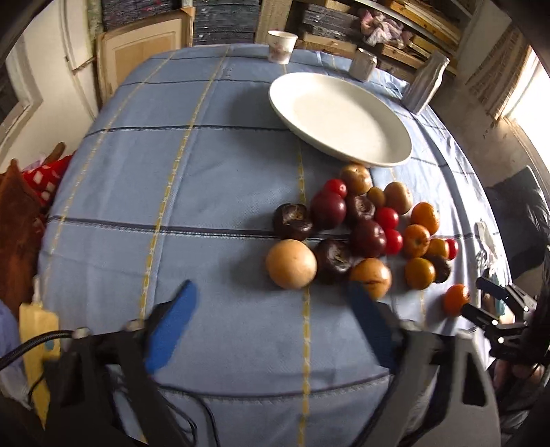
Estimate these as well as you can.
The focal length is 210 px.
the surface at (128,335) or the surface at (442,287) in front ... surface at (128,335)
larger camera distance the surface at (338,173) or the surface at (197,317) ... surface at (338,173)
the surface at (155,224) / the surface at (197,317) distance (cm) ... 10.6
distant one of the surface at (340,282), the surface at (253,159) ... surface at (253,159)
